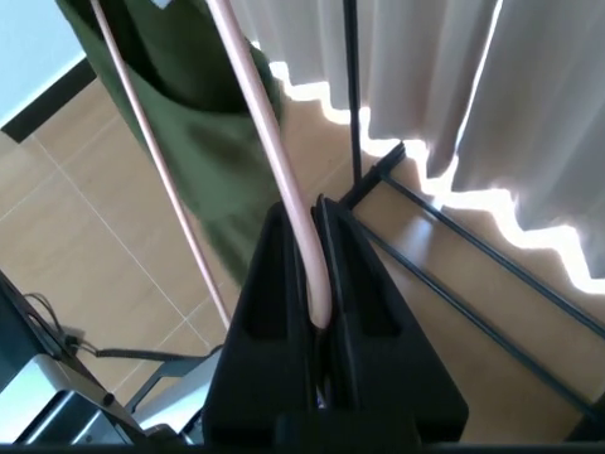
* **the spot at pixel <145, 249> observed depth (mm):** 1301
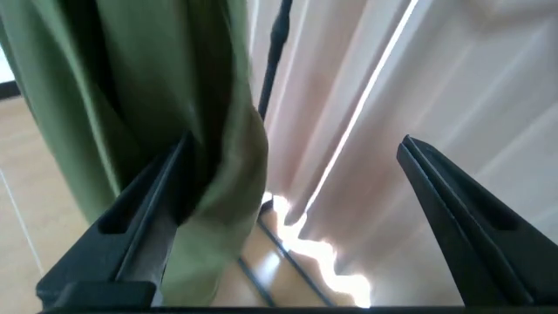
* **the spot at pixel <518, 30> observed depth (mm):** 421
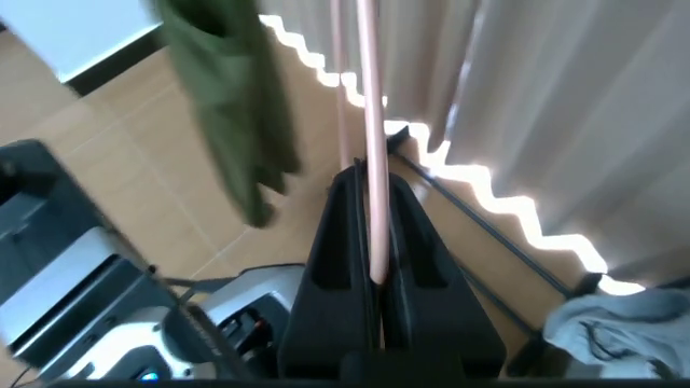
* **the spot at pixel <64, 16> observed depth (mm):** 1395
